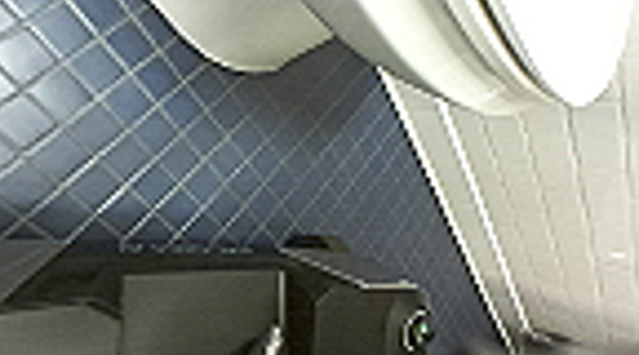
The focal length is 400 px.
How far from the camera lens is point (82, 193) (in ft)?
1.639

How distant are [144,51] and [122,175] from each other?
16.8cm

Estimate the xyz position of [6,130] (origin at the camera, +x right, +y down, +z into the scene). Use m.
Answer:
(-0.347, -0.051, 0.450)

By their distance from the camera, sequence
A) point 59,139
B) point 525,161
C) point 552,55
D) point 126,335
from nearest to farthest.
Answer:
point 552,55, point 126,335, point 59,139, point 525,161

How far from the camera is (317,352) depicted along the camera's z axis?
0.419 meters

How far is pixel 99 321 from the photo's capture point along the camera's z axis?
0.280 meters

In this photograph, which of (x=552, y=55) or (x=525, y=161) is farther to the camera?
(x=525, y=161)

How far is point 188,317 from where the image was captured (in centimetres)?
37.0

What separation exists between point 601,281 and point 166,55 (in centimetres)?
103.8

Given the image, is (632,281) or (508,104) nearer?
(508,104)

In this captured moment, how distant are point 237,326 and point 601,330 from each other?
1.124 m

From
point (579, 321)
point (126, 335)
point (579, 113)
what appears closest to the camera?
point (126, 335)

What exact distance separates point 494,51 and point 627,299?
96.6 cm

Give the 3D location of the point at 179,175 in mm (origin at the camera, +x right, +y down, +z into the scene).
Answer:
(-202, -3, 581)

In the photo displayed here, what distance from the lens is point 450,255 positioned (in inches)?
44.28

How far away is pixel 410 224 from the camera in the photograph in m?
0.978

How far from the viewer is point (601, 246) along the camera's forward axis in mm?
834

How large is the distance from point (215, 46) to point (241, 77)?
0.262 feet

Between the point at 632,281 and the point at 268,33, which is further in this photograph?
the point at 632,281

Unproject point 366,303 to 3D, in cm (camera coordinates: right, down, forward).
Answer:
(5.6, 15.3, 47.2)

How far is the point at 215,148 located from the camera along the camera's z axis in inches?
24.28

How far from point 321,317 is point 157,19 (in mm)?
446

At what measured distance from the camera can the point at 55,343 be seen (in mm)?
261
